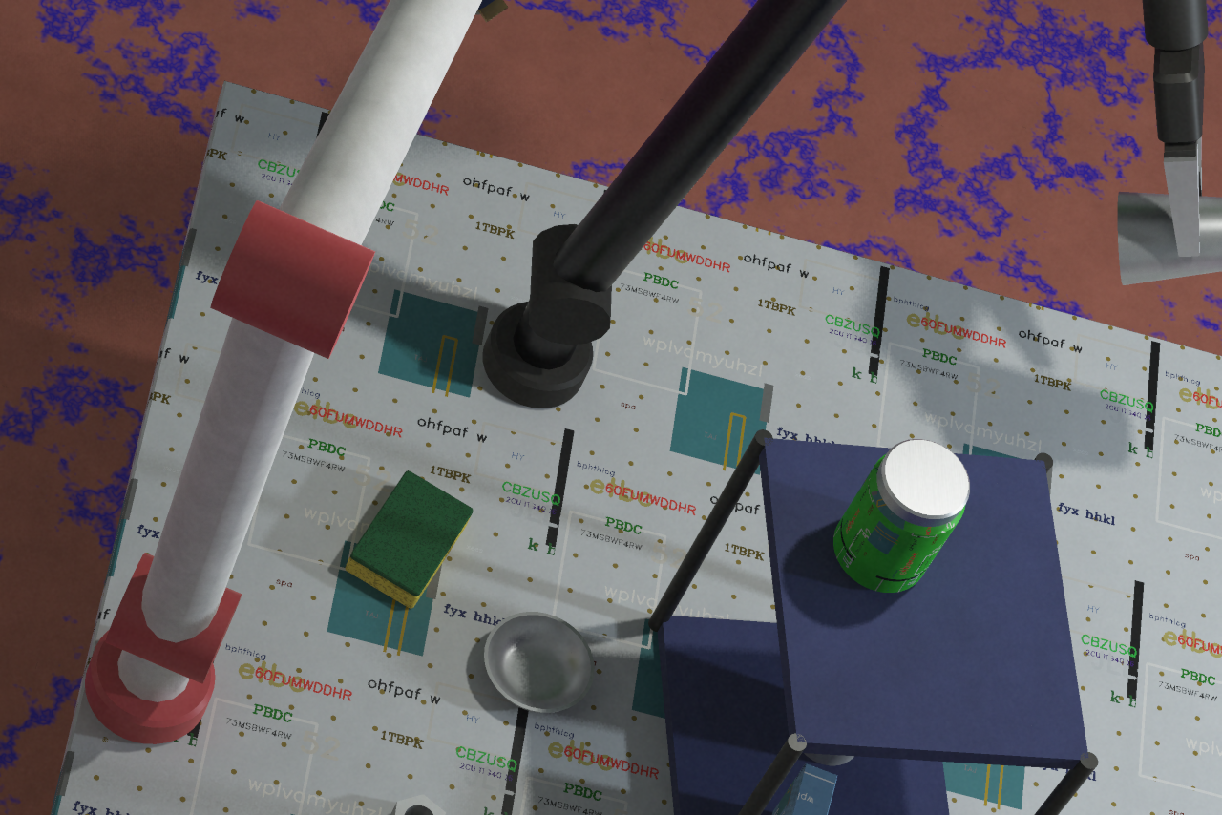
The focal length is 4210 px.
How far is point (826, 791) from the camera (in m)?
3.23
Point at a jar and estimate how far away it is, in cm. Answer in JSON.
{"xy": [901, 515], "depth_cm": 302.0}
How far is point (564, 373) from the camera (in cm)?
344.6
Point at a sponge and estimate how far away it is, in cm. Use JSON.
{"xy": [409, 539], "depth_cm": 333.2}
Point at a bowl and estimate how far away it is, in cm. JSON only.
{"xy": [538, 662], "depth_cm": 333.0}
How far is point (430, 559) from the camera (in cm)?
332.7
